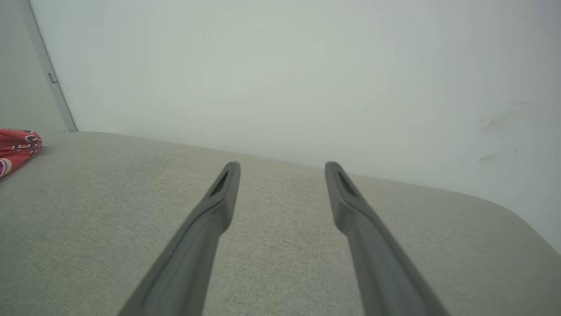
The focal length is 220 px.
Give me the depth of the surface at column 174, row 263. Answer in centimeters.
6.0
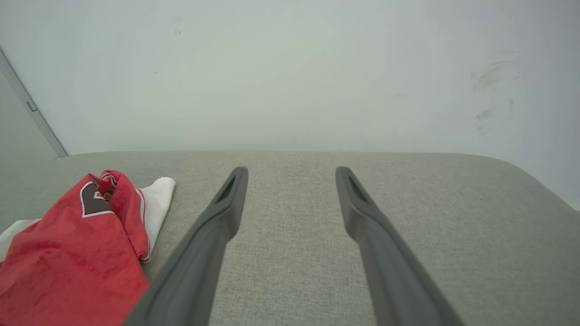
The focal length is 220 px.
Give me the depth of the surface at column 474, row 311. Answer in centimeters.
18.4
